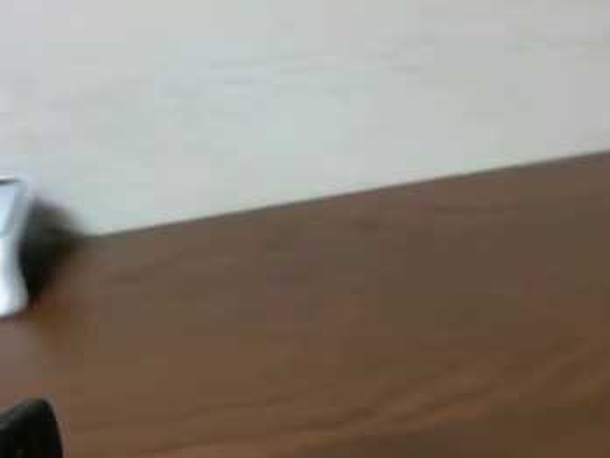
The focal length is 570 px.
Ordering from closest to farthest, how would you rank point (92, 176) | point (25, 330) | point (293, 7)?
1. point (25, 330)
2. point (293, 7)
3. point (92, 176)

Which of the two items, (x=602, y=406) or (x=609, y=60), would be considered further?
(x=609, y=60)

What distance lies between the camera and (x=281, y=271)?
49.1 centimetres

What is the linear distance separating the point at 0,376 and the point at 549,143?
553 millimetres

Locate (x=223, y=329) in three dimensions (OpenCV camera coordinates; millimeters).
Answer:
(-60, 75, 428)

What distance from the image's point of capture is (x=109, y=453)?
0.337 m

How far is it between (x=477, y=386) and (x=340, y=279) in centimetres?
16.1

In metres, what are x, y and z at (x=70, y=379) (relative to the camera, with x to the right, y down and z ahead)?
(-0.162, 0.105, 0.405)

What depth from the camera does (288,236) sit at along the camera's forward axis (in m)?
0.546

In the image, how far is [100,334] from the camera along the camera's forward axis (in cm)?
45.0

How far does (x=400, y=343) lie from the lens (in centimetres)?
38.1

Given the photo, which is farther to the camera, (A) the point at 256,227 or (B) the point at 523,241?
(A) the point at 256,227

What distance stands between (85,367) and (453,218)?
0.336 metres

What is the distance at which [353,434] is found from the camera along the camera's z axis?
0.316 metres

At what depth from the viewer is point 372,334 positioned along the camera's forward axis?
0.394 m

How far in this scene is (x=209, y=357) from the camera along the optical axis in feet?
1.320

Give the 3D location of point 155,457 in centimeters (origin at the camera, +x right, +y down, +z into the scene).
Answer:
(-8.5, 13.0, 32.7)

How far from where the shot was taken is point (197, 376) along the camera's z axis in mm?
385

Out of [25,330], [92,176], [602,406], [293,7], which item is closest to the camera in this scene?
[602,406]

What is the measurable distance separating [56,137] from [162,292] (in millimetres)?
196

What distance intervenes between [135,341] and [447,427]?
0.793ft

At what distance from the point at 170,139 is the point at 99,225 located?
0.405ft
